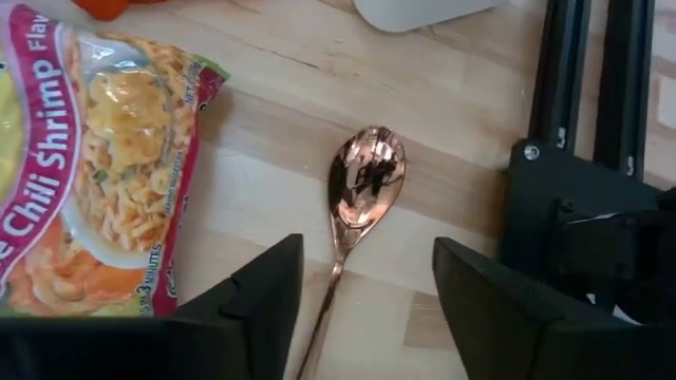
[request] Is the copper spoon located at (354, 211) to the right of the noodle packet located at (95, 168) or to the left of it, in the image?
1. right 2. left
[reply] 1
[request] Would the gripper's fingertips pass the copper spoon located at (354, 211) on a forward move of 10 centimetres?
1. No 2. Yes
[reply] 2
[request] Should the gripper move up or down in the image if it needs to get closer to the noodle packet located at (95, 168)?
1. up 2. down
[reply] 1
